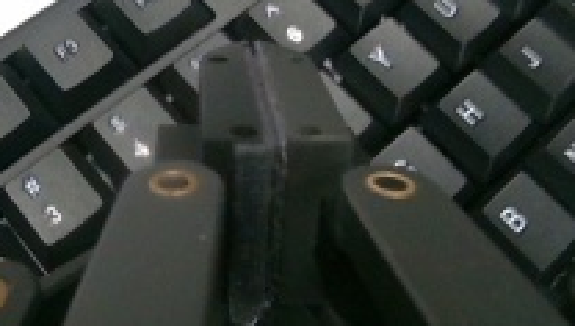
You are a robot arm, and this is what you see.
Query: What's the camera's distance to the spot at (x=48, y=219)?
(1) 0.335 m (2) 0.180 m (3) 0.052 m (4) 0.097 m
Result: 4
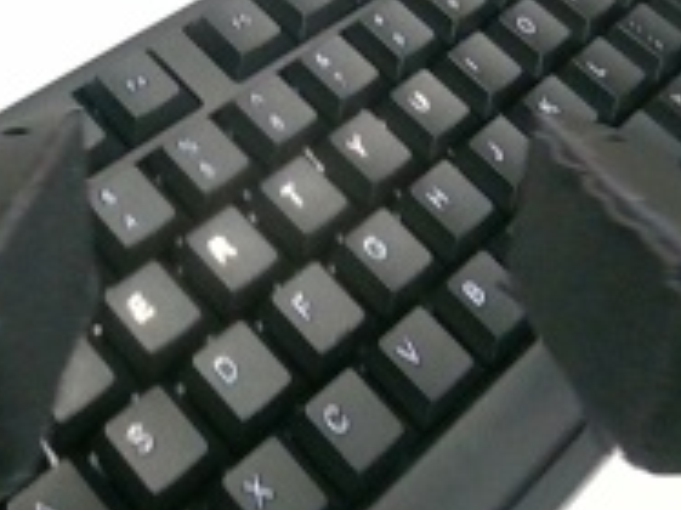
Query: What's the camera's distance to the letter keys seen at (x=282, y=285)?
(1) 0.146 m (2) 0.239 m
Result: 1
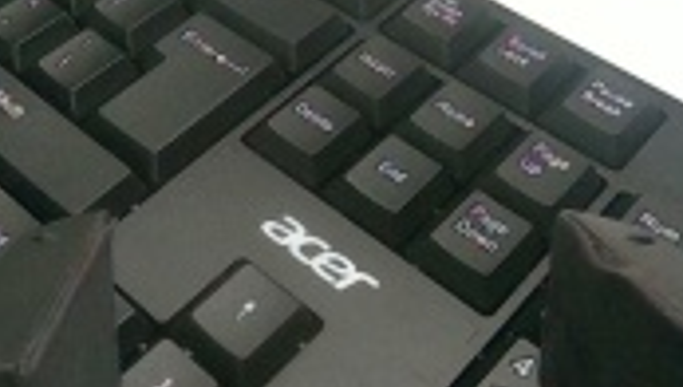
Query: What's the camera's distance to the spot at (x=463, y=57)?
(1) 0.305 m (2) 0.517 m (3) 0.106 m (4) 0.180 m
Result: 4
